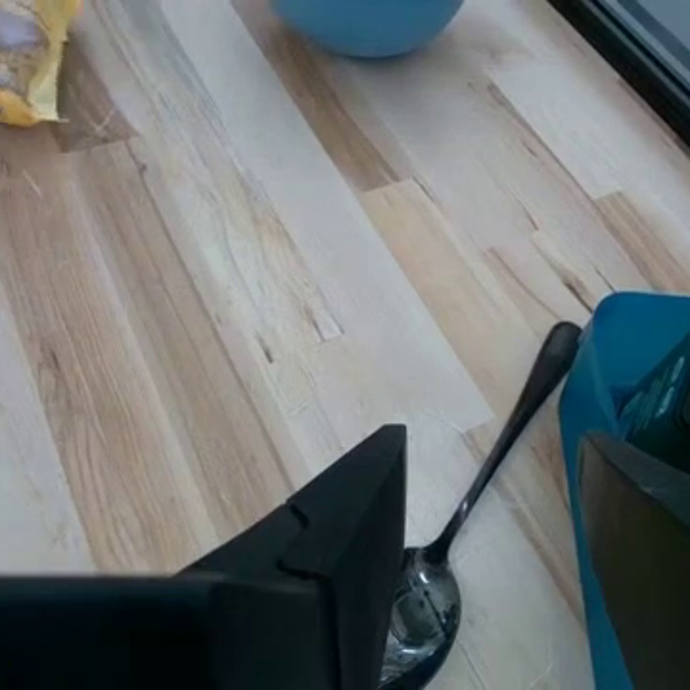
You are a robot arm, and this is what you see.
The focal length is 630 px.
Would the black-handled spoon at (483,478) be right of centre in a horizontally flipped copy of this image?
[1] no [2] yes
1
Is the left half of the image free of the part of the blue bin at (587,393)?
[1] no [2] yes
2
